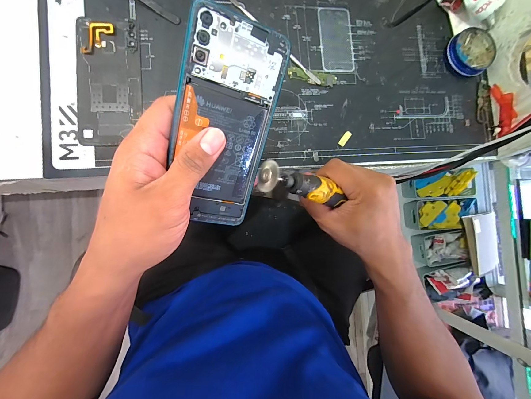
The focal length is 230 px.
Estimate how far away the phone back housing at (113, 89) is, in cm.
27.1
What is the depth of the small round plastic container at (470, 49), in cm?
32.9
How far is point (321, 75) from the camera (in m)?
0.306
